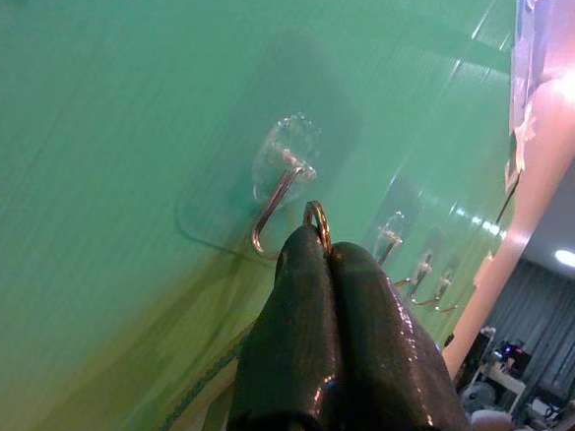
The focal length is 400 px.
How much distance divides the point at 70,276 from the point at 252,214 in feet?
0.145

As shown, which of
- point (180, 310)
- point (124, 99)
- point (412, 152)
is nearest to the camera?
point (124, 99)

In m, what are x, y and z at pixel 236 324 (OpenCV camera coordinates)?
(-0.015, 0.031, 0.116)

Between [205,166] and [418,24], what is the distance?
0.085 m

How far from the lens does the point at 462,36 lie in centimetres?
15.0

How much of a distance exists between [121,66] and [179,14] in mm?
14

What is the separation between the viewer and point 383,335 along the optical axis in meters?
0.063

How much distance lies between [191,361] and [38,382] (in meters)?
0.038

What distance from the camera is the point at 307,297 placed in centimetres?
6.8

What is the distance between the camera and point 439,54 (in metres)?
0.141

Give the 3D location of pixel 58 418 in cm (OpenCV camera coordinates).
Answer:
(-4.7, 4.2, 8.4)

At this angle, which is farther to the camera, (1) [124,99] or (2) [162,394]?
(2) [162,394]

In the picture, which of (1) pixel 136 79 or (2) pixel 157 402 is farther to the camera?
(2) pixel 157 402

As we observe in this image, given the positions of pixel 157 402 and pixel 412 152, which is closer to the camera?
pixel 157 402

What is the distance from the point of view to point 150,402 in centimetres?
10.2

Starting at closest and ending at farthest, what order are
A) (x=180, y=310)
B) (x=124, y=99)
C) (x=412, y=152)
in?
(x=124, y=99) → (x=180, y=310) → (x=412, y=152)

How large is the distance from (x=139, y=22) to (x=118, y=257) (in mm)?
44

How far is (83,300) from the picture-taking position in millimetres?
78

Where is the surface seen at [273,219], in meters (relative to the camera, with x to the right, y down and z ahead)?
(-0.004, 0.001, 0.111)

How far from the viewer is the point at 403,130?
14.3 cm

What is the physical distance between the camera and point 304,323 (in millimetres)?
63

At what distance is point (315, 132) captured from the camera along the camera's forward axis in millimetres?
108

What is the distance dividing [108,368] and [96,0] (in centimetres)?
7.3
